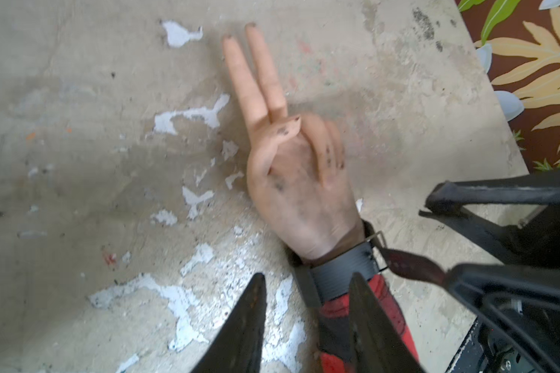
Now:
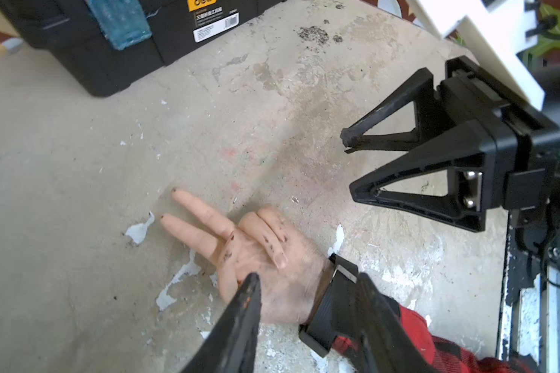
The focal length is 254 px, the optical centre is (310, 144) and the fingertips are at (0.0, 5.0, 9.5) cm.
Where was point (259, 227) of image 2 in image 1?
[324, 134]
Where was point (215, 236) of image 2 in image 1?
[267, 105]
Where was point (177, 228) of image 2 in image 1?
[236, 62]
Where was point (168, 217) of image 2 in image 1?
[234, 43]
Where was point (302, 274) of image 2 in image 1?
[335, 212]
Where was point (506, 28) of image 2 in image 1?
out of view
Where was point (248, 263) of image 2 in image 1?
[288, 158]
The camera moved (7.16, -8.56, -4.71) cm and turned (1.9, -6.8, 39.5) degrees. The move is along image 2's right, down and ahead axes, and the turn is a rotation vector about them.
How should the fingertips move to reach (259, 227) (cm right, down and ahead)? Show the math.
In image 1: (324, 134)
Lens distortion: small
With the camera's turn undone = (324, 134) rotated by (-1.9, 6.8, -39.5) degrees = (345, 125)
Parallax in y = 125 - 227 = -102 px
Pixels from centre = 125 - 144 = -19 px
Depth = (focal length × move down - pixels from centre × move ahead) / parallax = (254 × (-8.56) - (-19) × (-4.71)) / (-102) = (-2174.24 - 89.49) / (-102) = -2263.73 / (-102) = 22.2 cm
Right of the camera ≈ -4.5 cm
Down from the camera ≈ 6.8 cm
From the fingertips = (right, down, depth) - fingertips = (-4.5, 6.8, 22.2) - (0.0, 5.0, 9.5) = (-4.5, 1.8, 12.7) cm
Would the fingertips close on that exact spot? no
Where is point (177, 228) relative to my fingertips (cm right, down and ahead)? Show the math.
In image 1: (236, 62)
Lens distortion: small, but non-square pixels can throw off triangulation
Depth ≈ 23.8 cm
Right of the camera ≈ -12.5 cm
Down from the camera ≈ 7.4 cm
From the fingertips = (right, down, depth) - fingertips = (-12.5, 7.4, 23.8) - (0.0, 5.0, 9.5) = (-12.5, 2.4, 14.3) cm
Would the fingertips close on that exact spot? no
